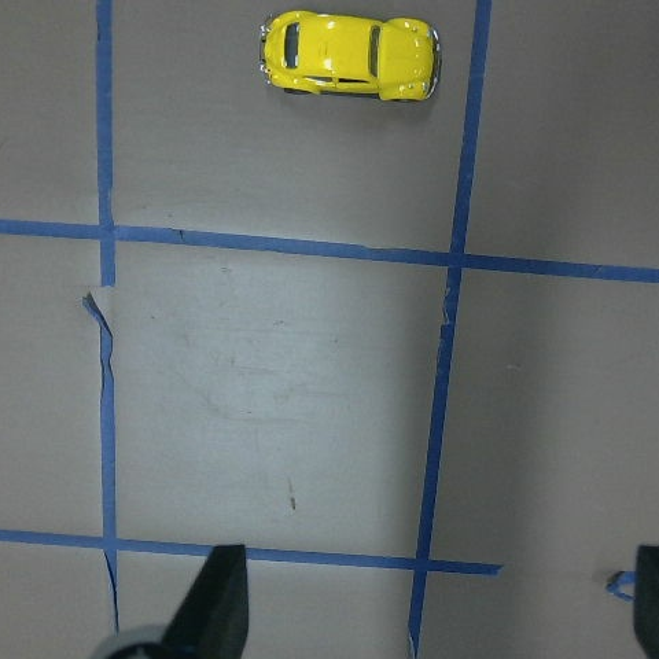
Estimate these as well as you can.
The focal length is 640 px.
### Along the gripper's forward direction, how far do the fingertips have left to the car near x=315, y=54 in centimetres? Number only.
24.7

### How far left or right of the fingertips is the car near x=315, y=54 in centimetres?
left: 5.8

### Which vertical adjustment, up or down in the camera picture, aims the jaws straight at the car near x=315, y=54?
up

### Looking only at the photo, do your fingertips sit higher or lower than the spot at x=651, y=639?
higher

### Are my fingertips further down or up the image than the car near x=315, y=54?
down

